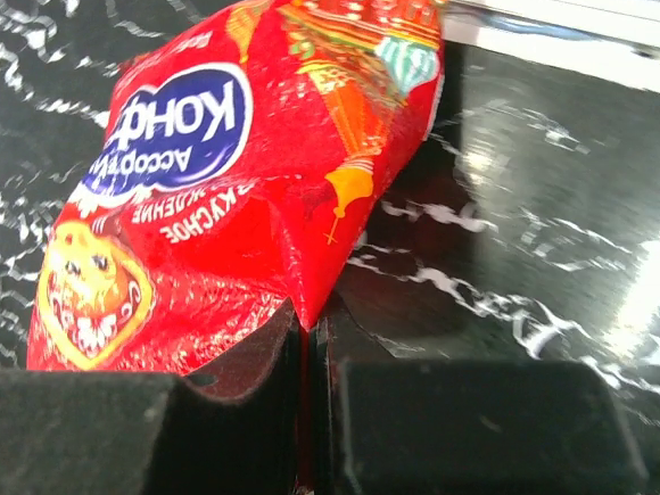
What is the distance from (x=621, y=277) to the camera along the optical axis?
0.638 feet

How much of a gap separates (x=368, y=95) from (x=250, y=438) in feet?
0.44

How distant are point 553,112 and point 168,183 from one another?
0.17 m

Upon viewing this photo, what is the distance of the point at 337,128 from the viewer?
0.508 ft

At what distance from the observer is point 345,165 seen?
14.7cm

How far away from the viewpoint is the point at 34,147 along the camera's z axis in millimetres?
369

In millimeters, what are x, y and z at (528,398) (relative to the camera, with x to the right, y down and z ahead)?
(15, 11, 33)

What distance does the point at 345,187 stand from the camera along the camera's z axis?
14.1 cm

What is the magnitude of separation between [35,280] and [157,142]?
0.27 m

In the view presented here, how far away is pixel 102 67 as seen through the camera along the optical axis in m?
0.33

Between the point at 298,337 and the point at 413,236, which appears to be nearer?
the point at 298,337

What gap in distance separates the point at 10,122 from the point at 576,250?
1.442 ft

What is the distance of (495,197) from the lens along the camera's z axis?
0.708 feet

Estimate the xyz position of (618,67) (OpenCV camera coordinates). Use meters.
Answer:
(0.126, -0.079, 0.191)

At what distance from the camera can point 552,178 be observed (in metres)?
0.20

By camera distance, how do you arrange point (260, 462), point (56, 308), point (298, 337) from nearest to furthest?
point (260, 462), point (298, 337), point (56, 308)

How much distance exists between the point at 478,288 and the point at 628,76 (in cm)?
11.4

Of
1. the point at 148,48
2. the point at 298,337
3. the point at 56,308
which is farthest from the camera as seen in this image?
the point at 148,48

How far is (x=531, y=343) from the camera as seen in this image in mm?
212

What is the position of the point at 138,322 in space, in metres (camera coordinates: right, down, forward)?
(-0.073, 0.029, 0.170)

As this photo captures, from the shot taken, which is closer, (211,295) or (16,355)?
(211,295)

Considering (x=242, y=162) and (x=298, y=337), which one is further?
(x=242, y=162)

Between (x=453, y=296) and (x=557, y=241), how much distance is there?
5.5 centimetres
